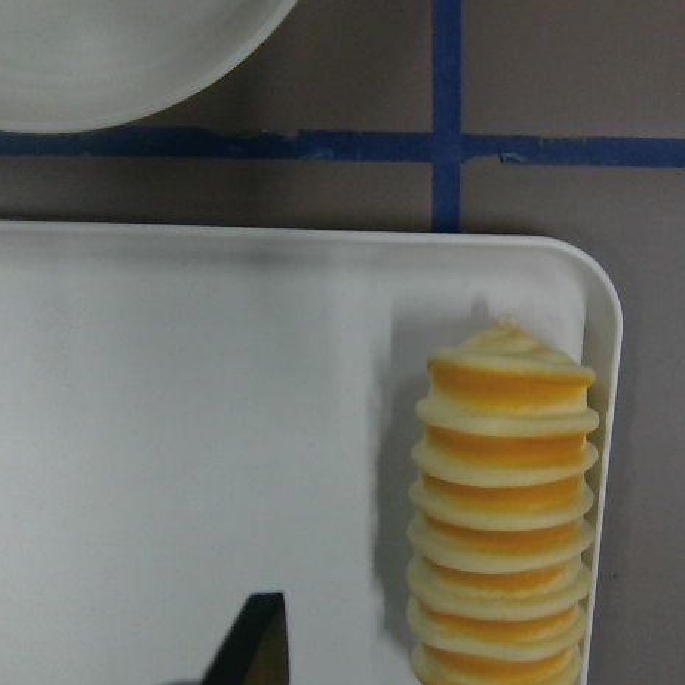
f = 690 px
The white bowl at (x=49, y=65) sits 21.3 cm from the gripper's fingertips.
